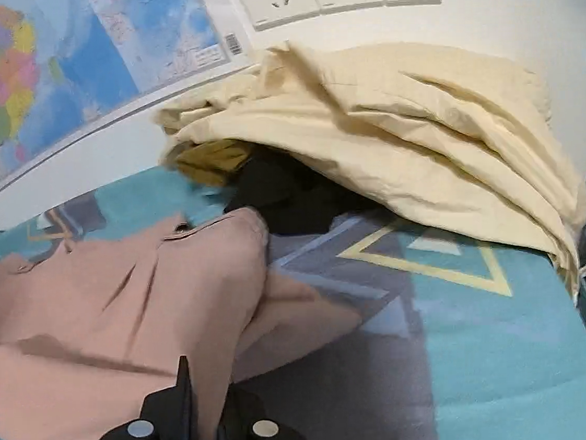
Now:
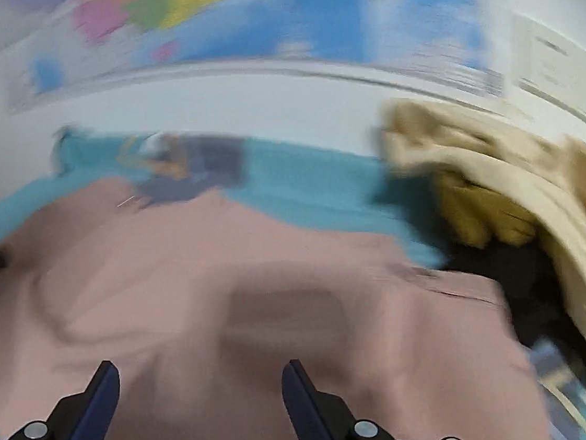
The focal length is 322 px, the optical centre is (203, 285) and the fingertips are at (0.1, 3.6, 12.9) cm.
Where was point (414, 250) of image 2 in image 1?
[205, 213]
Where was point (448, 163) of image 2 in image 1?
[180, 142]
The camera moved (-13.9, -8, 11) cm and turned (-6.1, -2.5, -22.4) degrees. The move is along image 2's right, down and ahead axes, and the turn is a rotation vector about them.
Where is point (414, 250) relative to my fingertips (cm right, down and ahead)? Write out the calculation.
Same point in image 1: (205, 213)
Lens distortion: too large to triangulate
Estimated depth ≈ 26.6 cm
Right of the camera ≈ 20.8 cm
Down from the camera ≈ -3.4 cm
Offset = (right, down, depth) − fingertips = (20.8, -3.4, 26.6) − (0.1, 3.6, 12.9) = (20.7, -7.0, 13.7) cm
Between the fingers? no
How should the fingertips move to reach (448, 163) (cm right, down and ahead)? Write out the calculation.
Same point in image 1: (180, 142)
Lens distortion: too large to triangulate
Estimated depth ≈ 19.3 cm
Right of the camera ≈ 20.2 cm
Down from the camera ≈ -10.0 cm
Offset = (right, down, depth) − fingertips = (20.2, -10.0, 19.3) − (0.1, 3.6, 12.9) = (20.1, -13.6, 6.4) cm
Between the fingers? no
